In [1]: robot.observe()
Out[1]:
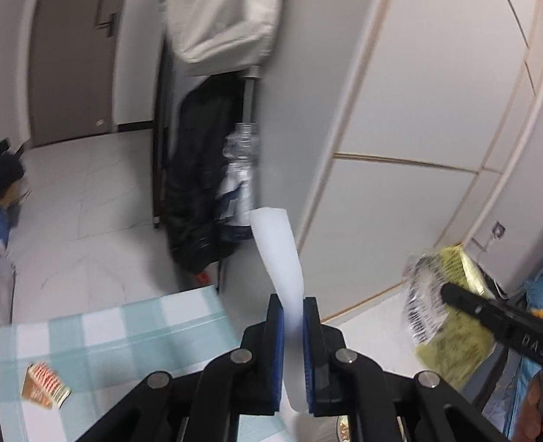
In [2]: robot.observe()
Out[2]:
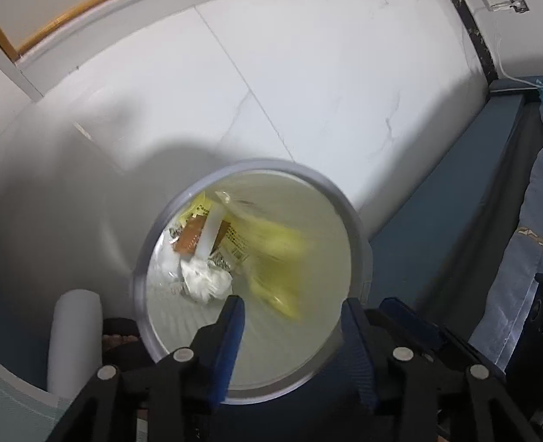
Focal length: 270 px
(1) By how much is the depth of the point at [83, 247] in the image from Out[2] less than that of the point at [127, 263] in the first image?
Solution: 24.4 in
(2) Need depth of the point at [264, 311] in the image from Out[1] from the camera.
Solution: 22.8 in
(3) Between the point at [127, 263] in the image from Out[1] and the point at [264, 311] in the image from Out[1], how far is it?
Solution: 25.9 in
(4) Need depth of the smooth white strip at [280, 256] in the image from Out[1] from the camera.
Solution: 4.3 in
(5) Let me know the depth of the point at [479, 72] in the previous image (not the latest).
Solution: 15.2 in
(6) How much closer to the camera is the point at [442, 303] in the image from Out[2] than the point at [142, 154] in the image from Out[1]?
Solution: 55.6 in
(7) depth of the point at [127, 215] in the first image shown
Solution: 45.6 in
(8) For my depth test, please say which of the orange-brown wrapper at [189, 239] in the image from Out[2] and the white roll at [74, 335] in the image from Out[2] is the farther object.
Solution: the orange-brown wrapper
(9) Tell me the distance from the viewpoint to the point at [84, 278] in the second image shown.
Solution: 12.5 in
